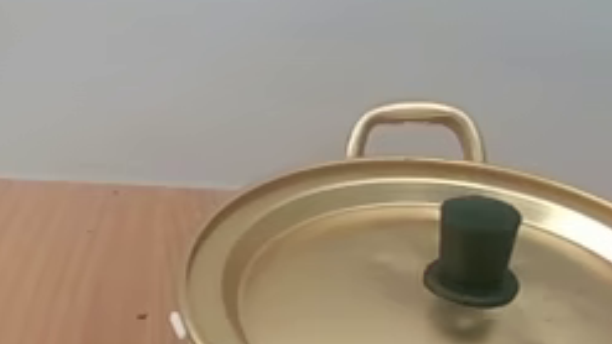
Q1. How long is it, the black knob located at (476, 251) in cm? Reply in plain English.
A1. The longest measurement of the black knob located at (476, 251) is around 3 cm.

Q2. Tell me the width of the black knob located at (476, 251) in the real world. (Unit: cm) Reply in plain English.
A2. From the image, the width of the black knob located at (476, 251) is estimated at 2 cm.

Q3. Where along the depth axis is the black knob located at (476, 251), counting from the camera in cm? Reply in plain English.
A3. Judging by eye, the black knob located at (476, 251) is 27 cm from the camera.

